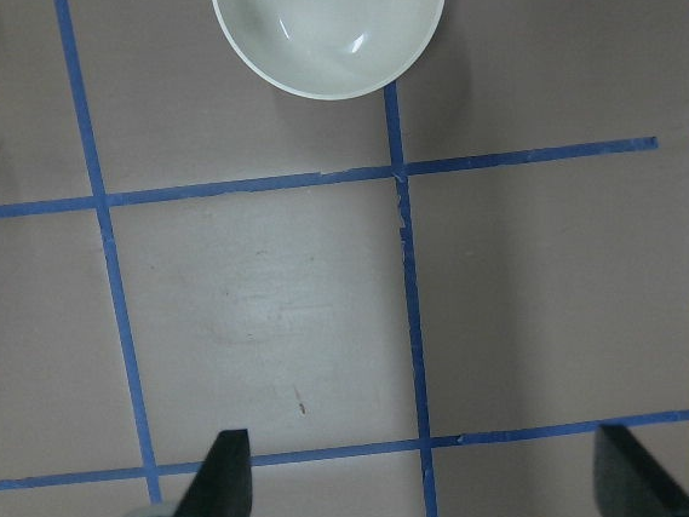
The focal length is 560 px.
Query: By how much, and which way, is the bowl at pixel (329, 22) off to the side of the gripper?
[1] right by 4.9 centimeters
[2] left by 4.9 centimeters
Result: 2
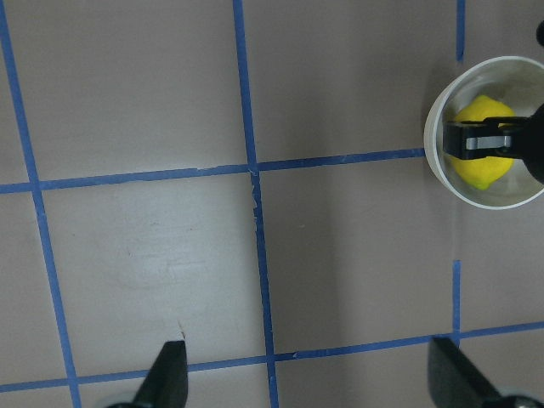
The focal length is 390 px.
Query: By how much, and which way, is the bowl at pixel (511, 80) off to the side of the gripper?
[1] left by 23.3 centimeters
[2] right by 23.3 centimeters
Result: 2
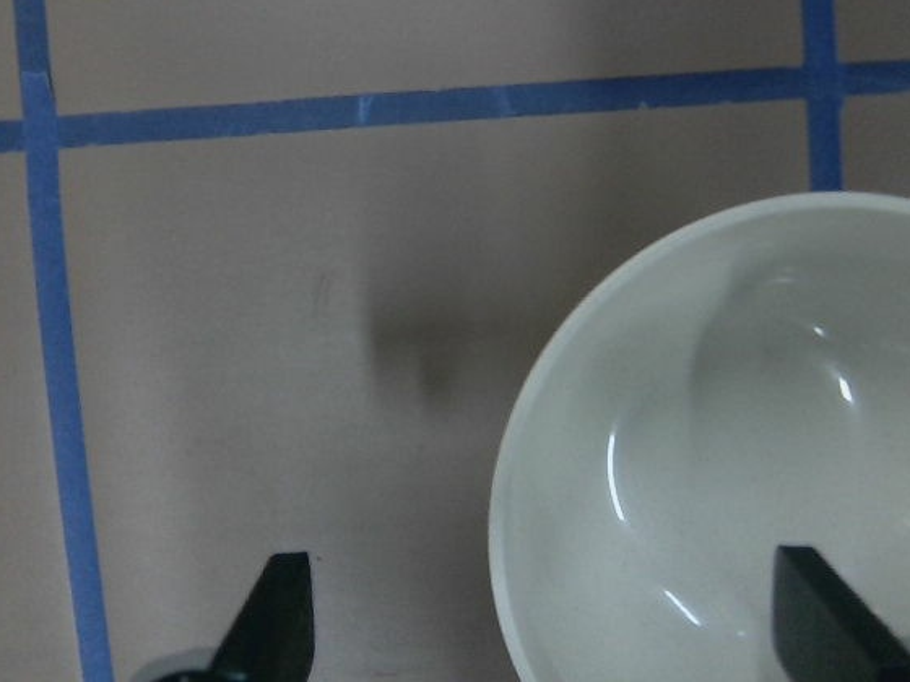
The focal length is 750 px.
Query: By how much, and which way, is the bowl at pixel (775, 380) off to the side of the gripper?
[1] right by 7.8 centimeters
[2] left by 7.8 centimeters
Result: 1
